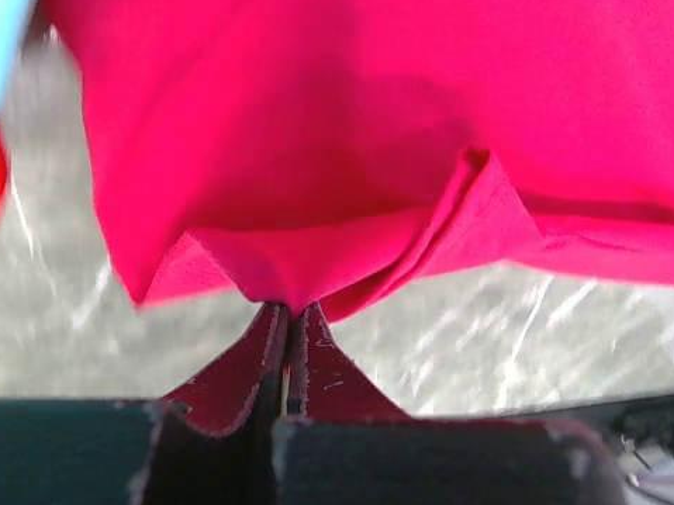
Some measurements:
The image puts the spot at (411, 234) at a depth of 0.205 meters.
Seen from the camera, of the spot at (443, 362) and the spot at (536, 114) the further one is the spot at (443, 362).
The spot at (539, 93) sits 0.243 meters from the camera.
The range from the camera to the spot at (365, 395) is 0.083 meters.
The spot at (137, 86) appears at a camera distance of 0.194 meters.
